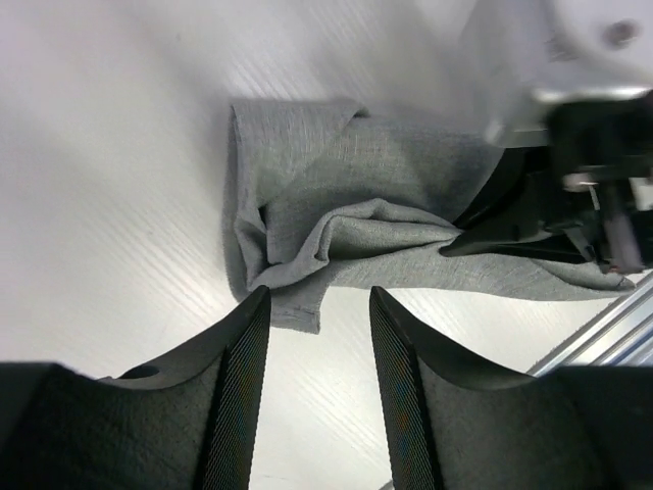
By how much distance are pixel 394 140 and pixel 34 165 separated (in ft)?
0.598

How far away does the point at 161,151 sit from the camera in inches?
8.01

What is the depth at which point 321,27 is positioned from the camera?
20.2cm

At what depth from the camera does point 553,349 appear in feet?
1.139

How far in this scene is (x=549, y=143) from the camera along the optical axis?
0.099m

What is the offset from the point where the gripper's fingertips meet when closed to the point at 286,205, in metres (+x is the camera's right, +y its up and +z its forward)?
(-0.020, 0.041, 0.074)

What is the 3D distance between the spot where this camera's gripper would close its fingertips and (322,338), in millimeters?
133

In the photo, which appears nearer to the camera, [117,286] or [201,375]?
[201,375]

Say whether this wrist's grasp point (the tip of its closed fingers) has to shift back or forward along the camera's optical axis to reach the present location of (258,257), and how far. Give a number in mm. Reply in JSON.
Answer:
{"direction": "forward", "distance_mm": 75}

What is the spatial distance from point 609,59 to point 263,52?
15.9cm

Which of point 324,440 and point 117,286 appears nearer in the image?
point 117,286

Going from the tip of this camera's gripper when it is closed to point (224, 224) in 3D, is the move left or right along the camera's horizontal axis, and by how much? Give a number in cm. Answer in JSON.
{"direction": "left", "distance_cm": 5.5}

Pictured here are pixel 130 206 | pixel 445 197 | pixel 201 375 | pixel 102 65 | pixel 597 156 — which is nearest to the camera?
pixel 201 375

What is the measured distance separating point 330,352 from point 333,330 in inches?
0.73

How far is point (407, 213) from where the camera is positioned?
22.5 cm

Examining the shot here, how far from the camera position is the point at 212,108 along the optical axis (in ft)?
0.665

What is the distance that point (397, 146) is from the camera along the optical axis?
0.739 feet

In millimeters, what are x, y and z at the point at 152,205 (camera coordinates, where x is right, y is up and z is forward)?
(-93, 22, 212)

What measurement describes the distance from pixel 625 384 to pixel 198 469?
6.4 centimetres

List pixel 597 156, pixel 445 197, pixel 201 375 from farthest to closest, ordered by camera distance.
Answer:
pixel 445 197 > pixel 597 156 > pixel 201 375

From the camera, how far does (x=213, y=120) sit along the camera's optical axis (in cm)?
20.5

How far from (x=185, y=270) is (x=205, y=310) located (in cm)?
3.0

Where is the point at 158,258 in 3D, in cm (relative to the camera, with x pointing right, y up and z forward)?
(-9.4, -0.6, 22.3)

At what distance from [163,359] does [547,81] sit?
100 mm

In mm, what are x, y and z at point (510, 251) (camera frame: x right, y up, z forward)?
(101, -2, 221)

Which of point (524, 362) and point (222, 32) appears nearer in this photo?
point (222, 32)

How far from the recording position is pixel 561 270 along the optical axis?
10.36 inches
